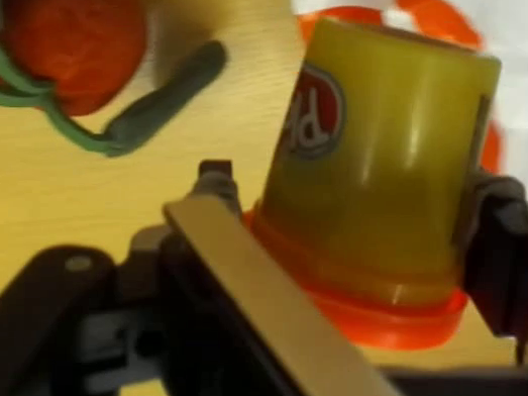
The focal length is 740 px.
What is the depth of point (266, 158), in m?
0.442
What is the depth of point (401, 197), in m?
0.136
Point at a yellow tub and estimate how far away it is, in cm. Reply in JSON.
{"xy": [379, 168], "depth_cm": 13.7}
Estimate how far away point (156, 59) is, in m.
0.401
